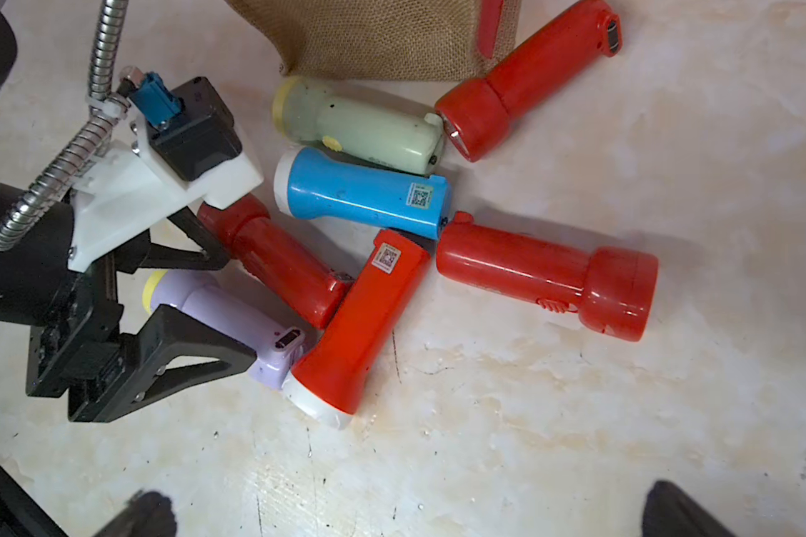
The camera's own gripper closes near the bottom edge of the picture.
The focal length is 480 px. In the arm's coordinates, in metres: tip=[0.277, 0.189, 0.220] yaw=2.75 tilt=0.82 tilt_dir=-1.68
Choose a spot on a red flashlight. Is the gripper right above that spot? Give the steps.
Red flashlight: pixel (604, 282)
Spot straight below the gripper: (510, 449)
Offset right in the picture ≈ 0.057 m
Offset up in the picture ≈ 0.081 m
Picture right, in the arm's axes = (cos(yaw), sin(yaw)) = (cos(2.75), sin(2.75)) = (-0.924, 0.382)
Picture up, in the arm's axes = (-sin(yaw), cos(yaw)) = (-0.382, -0.924)
Move = offset right × picture right + offset up × picture up = 0.057 × (-0.924, 0.382) + 0.081 × (-0.382, -0.924) = (-0.084, -0.053) m
Goal = tip + move = (0.277, 0.189) + (-0.084, -0.053) = (0.193, 0.136) m
Length of the move = √((-0.084)² + (-0.053)²) = 0.099 m
Lined up (within 0.02 m)? 0.099 ≥ 0.02, so no
